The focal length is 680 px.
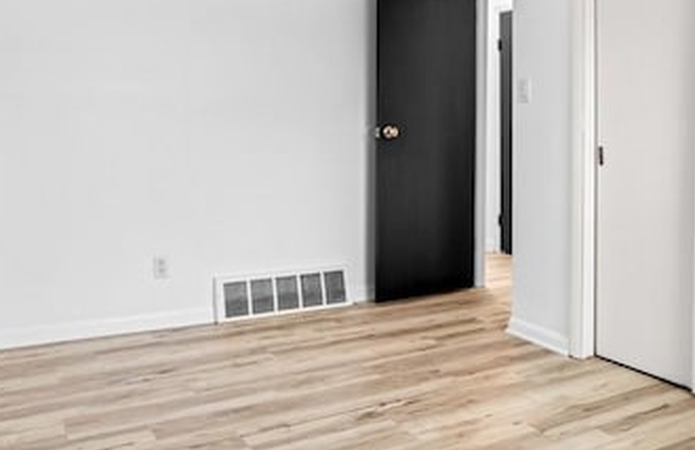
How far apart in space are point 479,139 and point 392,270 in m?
1.06

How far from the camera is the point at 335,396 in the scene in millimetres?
2773

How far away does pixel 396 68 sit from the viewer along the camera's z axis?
13.5 feet

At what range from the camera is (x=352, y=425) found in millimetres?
2499

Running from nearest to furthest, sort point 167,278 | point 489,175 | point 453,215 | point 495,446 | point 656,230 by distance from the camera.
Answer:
1. point 495,446
2. point 656,230
3. point 167,278
4. point 453,215
5. point 489,175

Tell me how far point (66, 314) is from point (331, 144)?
174cm

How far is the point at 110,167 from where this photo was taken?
11.4 feet

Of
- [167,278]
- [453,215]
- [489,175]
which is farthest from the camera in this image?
[489,175]

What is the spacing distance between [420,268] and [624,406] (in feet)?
6.06

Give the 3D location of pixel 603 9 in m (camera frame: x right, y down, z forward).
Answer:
(1.16, -0.98, 3.03)

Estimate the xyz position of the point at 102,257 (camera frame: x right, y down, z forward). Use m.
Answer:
(-1.25, 0.16, 3.49)

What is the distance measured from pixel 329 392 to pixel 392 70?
6.86 ft

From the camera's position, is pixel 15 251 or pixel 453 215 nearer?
pixel 15 251

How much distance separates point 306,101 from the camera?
4.00 metres

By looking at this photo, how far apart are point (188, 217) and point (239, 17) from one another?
1.15 meters

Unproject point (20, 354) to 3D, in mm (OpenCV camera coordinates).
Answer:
(-1527, 593, 3253)

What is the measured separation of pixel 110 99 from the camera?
3435 millimetres

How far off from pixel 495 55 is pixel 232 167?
3.31m

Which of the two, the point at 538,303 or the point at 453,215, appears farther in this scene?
the point at 453,215

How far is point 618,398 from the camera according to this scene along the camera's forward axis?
277 centimetres

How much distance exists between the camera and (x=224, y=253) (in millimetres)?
3827

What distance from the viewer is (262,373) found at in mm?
3040

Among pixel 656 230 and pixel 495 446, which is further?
pixel 656 230
